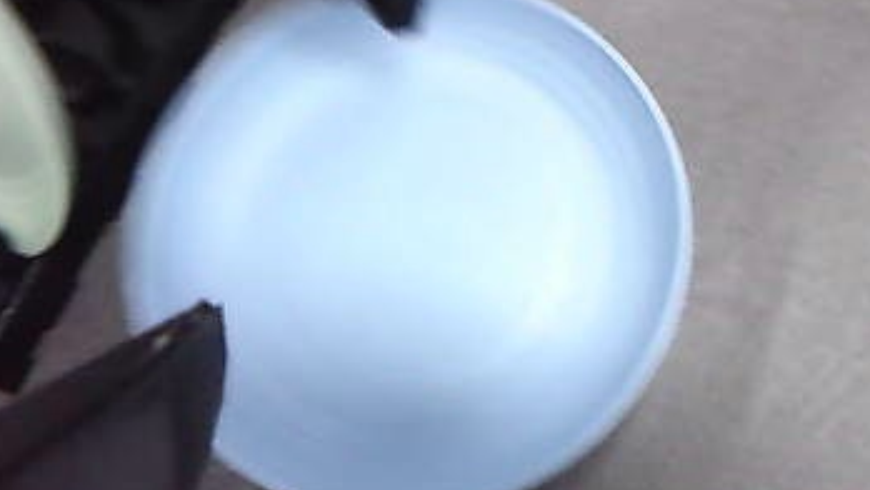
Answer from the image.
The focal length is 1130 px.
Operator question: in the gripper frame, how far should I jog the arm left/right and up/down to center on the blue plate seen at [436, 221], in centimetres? left 6.2 centimeters and down 11.9 centimeters
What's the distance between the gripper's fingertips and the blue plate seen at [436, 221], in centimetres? 30.2 centimeters
